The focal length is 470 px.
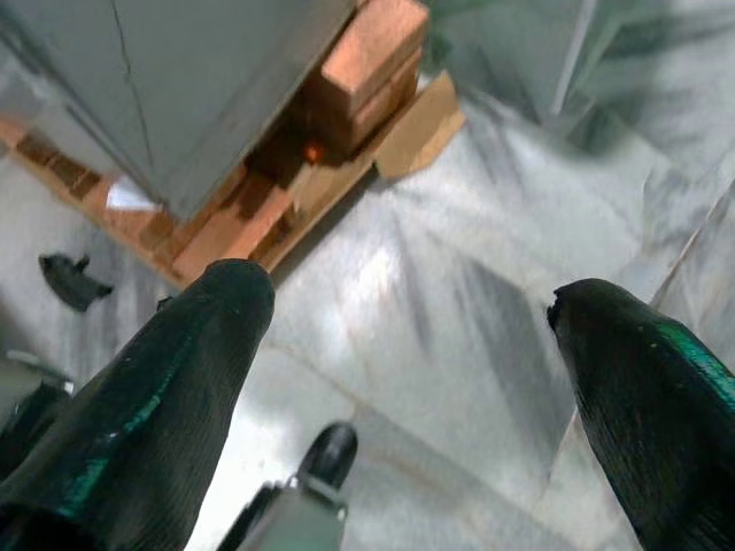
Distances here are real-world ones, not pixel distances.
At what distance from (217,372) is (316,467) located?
24.38 inches

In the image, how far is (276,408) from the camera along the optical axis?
0.681 metres

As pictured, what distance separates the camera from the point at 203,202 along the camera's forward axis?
1.830 ft

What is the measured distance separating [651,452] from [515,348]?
0.687m

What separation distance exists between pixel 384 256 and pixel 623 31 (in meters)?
0.686

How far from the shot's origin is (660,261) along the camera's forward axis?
0.793m

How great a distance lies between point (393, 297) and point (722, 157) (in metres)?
0.686

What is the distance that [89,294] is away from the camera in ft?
2.345

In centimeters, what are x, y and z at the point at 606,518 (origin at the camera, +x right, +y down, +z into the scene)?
(34.6, 35.8, 66.5)

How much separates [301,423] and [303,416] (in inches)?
0.40

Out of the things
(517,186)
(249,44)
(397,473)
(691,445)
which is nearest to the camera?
(691,445)

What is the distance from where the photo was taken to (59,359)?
2.288 ft

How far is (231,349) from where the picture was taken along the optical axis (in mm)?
81

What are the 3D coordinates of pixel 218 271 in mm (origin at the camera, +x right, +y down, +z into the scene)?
(-30, 0, 91)

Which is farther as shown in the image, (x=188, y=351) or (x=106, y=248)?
(x=106, y=248)

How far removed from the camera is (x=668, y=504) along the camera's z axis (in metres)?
0.066

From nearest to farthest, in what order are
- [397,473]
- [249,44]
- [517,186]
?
[249,44] < [397,473] < [517,186]

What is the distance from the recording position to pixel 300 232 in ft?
2.251

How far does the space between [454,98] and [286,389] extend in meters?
0.564

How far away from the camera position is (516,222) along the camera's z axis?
78.3cm

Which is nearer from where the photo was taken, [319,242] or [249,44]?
[249,44]

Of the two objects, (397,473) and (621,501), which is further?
(397,473)

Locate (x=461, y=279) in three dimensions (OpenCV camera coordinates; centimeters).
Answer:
(15.0, 1.3, 74.8)
